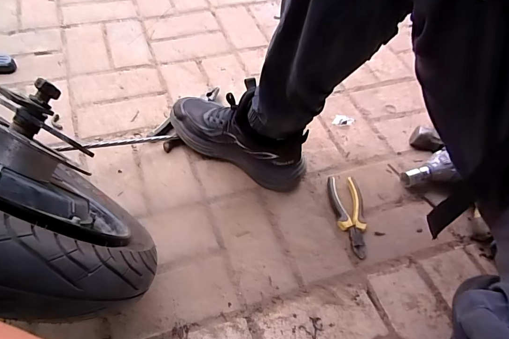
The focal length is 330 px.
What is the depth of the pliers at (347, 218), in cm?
54.9
